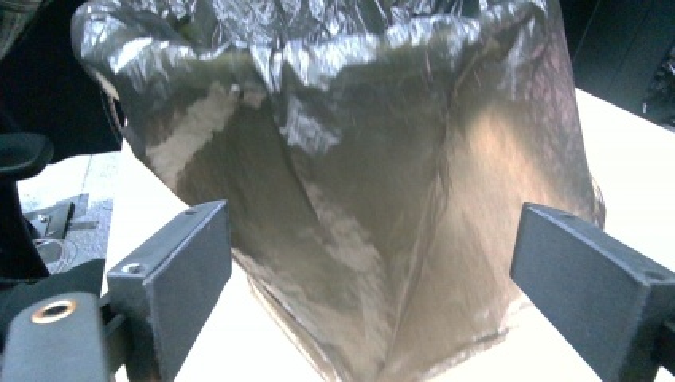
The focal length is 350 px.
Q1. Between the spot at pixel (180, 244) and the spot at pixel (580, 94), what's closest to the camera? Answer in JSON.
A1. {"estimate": "spot at pixel (180, 244)"}

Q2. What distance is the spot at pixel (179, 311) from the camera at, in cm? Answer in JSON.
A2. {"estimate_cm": 7.0}

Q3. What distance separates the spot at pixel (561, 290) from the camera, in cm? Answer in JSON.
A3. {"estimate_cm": 8.0}

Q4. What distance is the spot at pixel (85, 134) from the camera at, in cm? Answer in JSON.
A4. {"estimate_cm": 122.1}

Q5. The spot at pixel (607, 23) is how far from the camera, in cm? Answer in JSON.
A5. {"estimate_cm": 127.2}

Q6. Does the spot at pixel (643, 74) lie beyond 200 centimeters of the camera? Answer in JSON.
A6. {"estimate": false}

